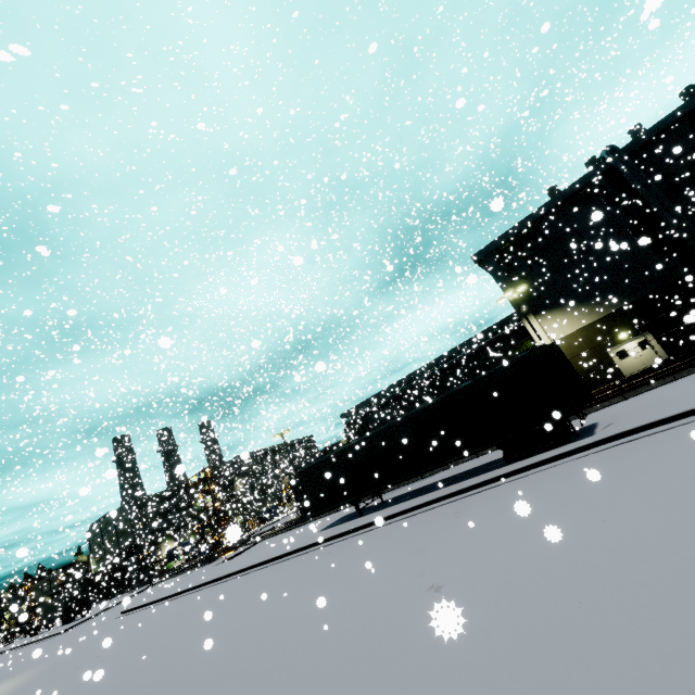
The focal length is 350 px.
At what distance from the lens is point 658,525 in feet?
17.7

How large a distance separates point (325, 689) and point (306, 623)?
3222 mm

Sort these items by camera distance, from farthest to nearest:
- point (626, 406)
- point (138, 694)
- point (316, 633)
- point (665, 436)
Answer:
point (626, 406) > point (665, 436) > point (138, 694) > point (316, 633)

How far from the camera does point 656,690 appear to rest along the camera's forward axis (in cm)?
295

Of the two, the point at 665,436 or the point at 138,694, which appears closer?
the point at 138,694

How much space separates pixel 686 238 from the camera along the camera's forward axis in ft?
80.0

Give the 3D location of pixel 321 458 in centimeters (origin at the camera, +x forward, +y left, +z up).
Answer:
(2012, 148, -645)

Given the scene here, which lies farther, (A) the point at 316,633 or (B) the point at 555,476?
(B) the point at 555,476

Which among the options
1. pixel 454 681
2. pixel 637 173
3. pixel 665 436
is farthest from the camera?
pixel 637 173

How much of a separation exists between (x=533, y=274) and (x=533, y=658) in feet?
108

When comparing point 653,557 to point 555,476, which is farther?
point 555,476

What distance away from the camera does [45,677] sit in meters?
16.5

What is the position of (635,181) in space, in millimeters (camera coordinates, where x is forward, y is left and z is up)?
(26031, -21598, 12406)

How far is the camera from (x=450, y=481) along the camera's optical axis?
1662cm

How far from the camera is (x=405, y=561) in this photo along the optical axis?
9.11m

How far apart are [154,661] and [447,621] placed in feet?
45.1

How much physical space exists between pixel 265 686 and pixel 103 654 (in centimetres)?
1538

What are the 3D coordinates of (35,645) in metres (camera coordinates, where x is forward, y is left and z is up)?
(37.09, 33.33, -31.82)

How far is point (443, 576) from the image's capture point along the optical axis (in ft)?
23.5

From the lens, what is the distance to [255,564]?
19297mm

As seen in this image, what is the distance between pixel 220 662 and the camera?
26.5 ft

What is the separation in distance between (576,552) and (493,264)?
31402mm

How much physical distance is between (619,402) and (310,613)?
17.5 metres
